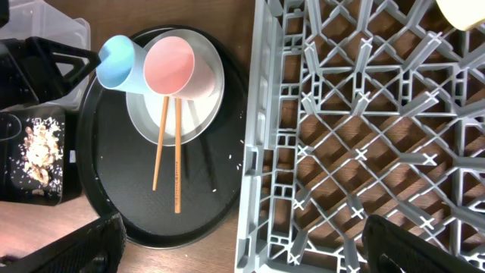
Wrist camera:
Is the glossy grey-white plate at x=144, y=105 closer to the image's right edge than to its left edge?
no
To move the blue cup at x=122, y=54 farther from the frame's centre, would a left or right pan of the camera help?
right
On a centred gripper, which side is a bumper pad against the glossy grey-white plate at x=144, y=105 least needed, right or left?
right
